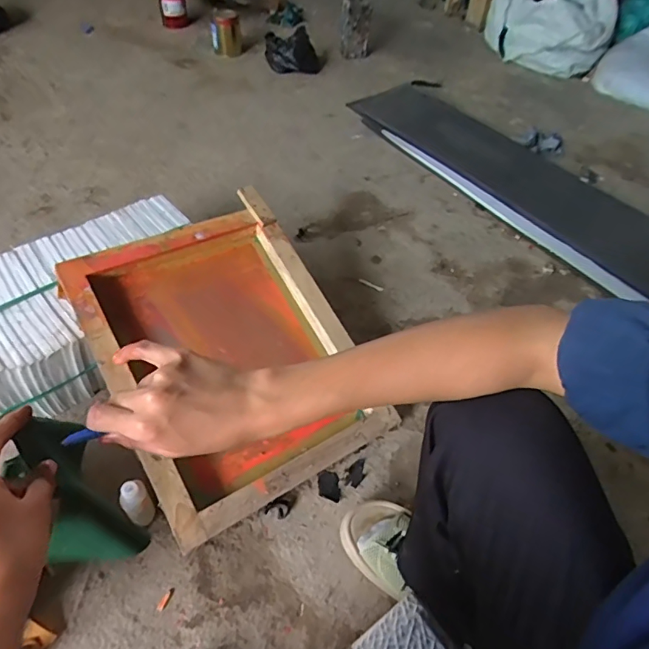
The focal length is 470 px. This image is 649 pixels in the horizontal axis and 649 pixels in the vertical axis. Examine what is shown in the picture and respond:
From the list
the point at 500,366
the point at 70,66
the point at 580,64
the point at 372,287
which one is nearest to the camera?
the point at 500,366

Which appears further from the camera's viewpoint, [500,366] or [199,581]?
[199,581]

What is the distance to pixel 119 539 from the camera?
1.205ft

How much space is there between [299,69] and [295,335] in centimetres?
124.5

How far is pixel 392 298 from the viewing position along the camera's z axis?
0.991 meters

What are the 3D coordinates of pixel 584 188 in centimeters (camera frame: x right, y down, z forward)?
(77.0, -40.4, 139.3)

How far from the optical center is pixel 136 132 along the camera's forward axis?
137.3 centimetres

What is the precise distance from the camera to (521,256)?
1.130 metres

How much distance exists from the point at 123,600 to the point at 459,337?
0.573m

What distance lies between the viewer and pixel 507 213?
45.73 inches

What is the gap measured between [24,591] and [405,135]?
1348 millimetres

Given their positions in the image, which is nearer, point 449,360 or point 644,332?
point 644,332

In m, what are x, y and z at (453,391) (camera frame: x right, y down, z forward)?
(0.093, 0.048, 0.337)

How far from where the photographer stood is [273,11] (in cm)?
202.2

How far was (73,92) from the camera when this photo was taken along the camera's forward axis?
58.28 inches

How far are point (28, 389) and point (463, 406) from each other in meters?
0.648

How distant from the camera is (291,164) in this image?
1295 millimetres

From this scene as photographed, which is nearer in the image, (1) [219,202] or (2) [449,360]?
(2) [449,360]

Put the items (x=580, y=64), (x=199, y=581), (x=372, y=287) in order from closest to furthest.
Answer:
1. (x=199, y=581)
2. (x=372, y=287)
3. (x=580, y=64)

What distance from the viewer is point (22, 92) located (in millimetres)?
1488

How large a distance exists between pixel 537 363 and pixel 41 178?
1289 mm

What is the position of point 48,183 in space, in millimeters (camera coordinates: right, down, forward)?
(-696, -356, 1184)

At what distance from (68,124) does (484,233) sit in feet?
3.943
